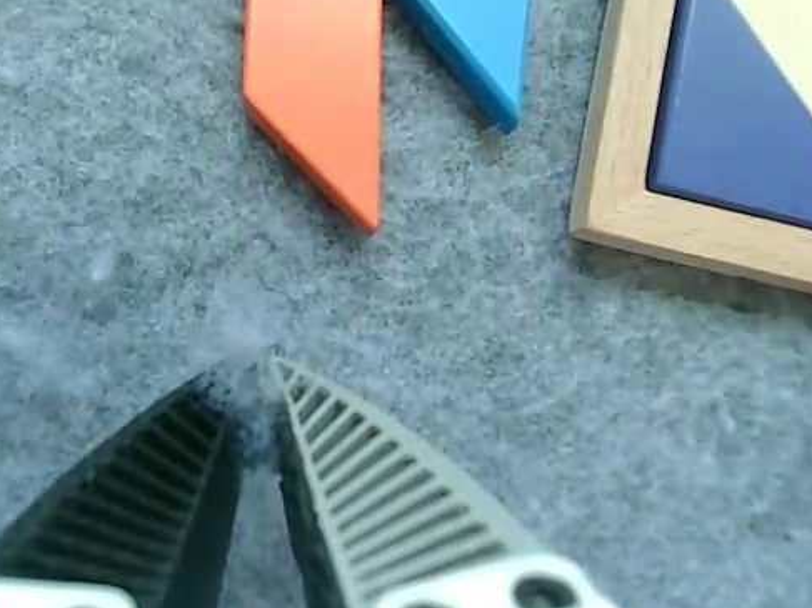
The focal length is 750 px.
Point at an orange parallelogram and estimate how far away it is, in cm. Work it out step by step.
Pixel: (312, 27)
Edge pixels: (245, 44), (380, 44)
Size in the image = 380 - 245 = 135 px
Physical size ≈ 2.4 cm
Distance = focal length · physical size / size in the image = 750 · 2.4 / 135 = 13.3 cm
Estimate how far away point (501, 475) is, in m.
0.135
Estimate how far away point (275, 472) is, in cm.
12.9
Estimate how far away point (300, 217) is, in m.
0.141
